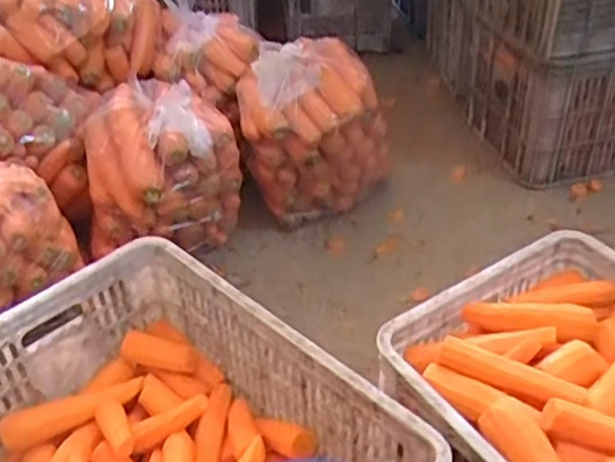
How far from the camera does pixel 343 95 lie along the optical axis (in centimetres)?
141.6

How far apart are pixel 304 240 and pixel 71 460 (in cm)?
65.0

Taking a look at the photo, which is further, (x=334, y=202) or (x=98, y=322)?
(x=334, y=202)

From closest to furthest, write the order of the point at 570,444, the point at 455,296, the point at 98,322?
the point at 570,444 < the point at 455,296 < the point at 98,322

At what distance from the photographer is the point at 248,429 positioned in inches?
37.48

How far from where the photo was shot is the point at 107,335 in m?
1.030

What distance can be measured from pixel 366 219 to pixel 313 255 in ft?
0.557

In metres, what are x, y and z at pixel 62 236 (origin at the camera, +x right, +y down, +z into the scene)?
(-0.398, 0.010, 1.207)

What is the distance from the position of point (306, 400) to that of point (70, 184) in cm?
69.5

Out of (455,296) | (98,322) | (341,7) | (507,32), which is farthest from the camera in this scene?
(341,7)

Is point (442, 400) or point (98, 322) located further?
point (98, 322)

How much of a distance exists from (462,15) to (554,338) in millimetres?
1588

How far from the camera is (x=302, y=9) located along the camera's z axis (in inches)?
90.43

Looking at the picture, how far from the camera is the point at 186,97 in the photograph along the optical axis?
132.0cm

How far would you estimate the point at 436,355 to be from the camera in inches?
32.58

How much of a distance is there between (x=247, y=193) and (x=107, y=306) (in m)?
0.515

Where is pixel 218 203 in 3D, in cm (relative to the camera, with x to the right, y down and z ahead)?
(-16.2, -4.9, 135.2)

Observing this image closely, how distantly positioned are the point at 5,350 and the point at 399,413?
1.646 ft

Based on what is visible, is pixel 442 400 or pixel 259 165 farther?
pixel 259 165

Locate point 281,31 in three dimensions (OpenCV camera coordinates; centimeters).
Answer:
(-8.5, -66.3, 247.4)

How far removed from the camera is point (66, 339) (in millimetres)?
982

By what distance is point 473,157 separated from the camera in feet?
6.191

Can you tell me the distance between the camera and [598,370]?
81.2 centimetres
